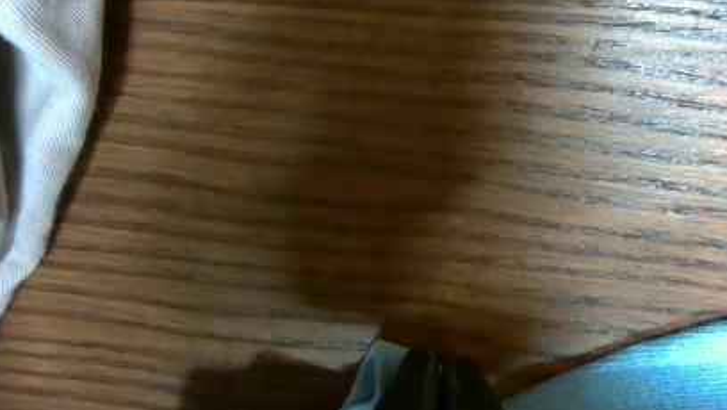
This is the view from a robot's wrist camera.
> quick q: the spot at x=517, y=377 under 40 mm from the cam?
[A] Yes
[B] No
B
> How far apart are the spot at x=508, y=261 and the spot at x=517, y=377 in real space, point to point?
21 mm.
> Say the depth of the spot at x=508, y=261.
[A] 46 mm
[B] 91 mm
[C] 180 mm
B
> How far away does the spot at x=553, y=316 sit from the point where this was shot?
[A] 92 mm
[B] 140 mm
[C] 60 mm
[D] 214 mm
A
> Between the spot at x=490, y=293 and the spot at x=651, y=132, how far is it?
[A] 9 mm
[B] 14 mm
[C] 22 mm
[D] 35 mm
D
